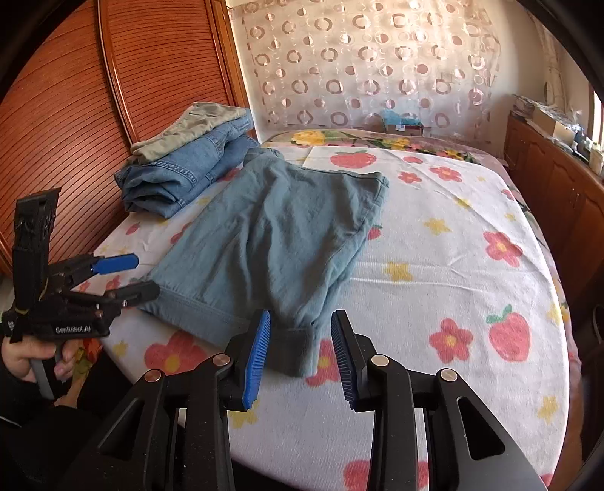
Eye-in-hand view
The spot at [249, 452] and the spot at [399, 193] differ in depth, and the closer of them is the spot at [249, 452].
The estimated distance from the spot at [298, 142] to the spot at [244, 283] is 1.235 m.
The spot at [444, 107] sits 1.329 m from the camera.
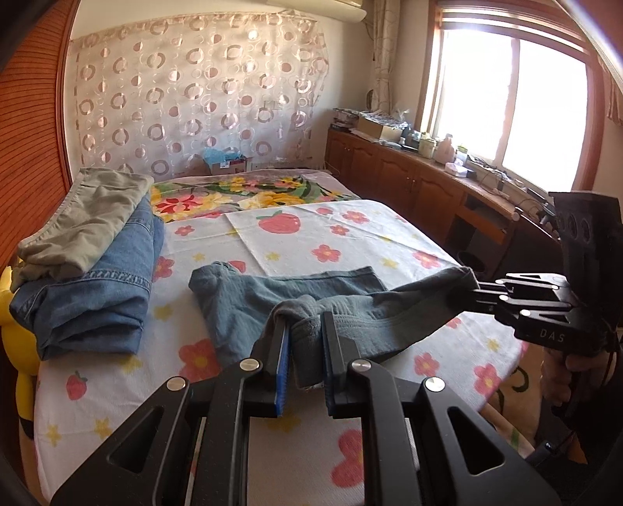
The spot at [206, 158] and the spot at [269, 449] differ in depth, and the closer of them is the spot at [269, 449].
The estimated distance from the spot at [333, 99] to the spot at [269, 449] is 2.389 m.
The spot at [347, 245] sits 0.389 m from the camera.
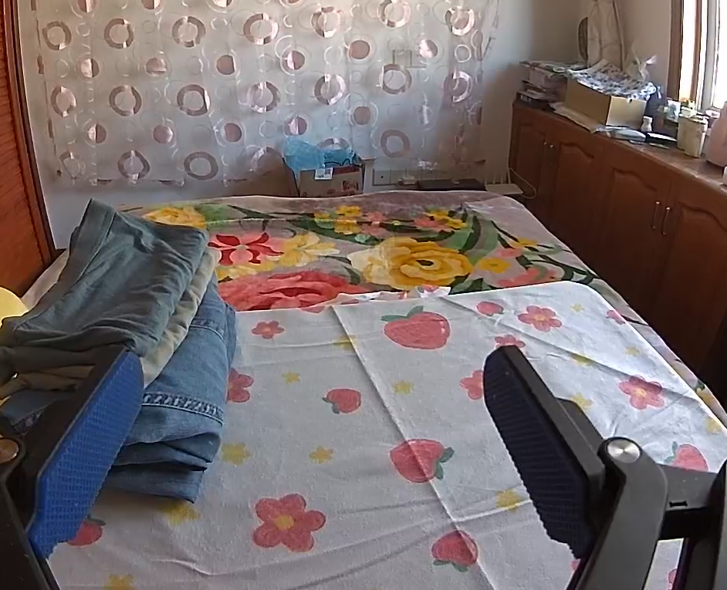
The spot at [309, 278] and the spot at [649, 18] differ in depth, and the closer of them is the spot at [309, 278].
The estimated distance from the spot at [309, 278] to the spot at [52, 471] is 1.081 m.
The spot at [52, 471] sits 0.066 m from the camera.
